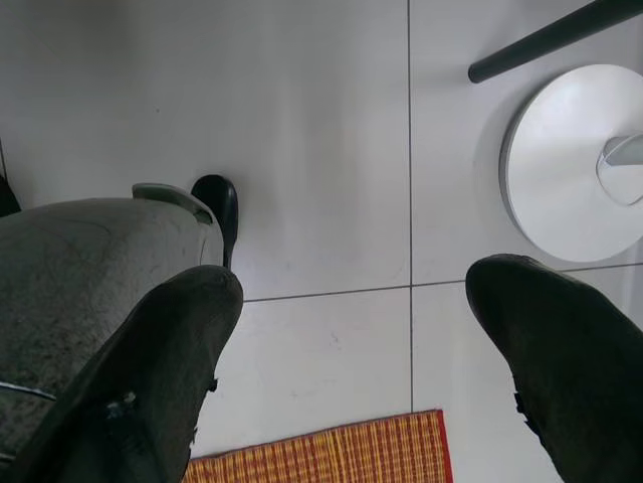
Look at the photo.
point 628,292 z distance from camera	0.692m
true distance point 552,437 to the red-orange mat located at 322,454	0.684m
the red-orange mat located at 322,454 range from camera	0.670m
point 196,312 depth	0.077m
